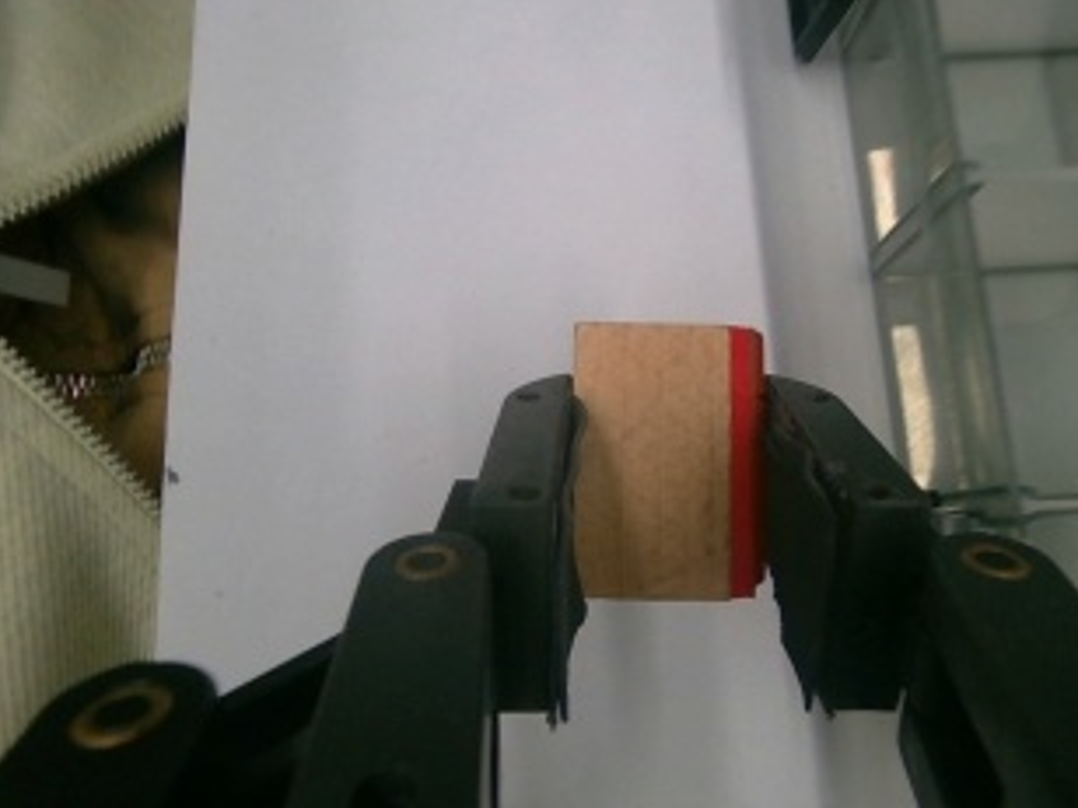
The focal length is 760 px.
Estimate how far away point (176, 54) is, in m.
0.195
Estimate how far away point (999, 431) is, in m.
0.105
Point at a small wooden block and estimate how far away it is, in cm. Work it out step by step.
Location: (656, 459)
Opposite edges: (670, 323), (670, 599)
Apparent span = 599 − 323 = 276 px
Real span ≈ 3.3 cm
Depth = focal length × real span / apparent span = 760 × 3.3 / 276 = 9.1 cm
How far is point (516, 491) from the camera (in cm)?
7.1
